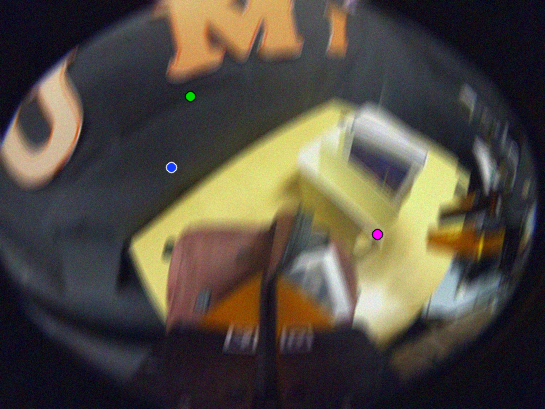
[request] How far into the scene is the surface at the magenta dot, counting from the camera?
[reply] 25.2 cm
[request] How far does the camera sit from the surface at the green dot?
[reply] 27.0 cm
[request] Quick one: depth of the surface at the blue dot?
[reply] 37.3 cm
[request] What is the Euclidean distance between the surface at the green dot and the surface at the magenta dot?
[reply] 43.8 cm
